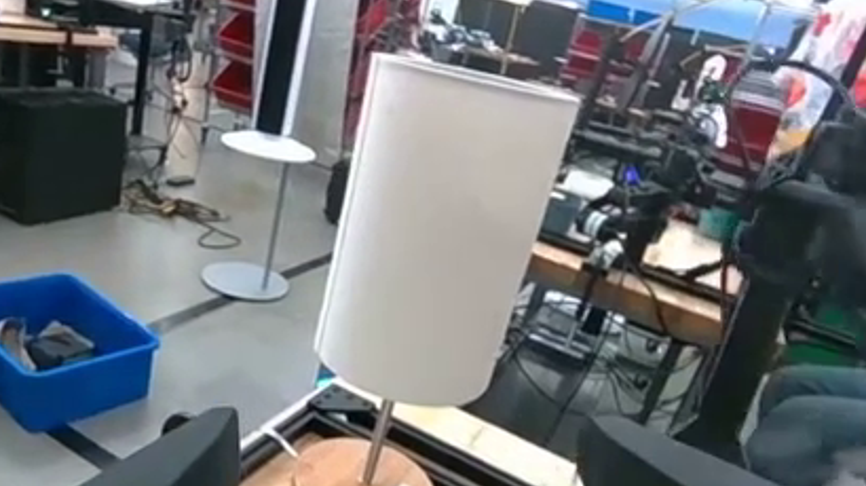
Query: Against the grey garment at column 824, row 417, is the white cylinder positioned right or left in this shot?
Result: left
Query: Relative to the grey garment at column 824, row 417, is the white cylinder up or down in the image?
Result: up
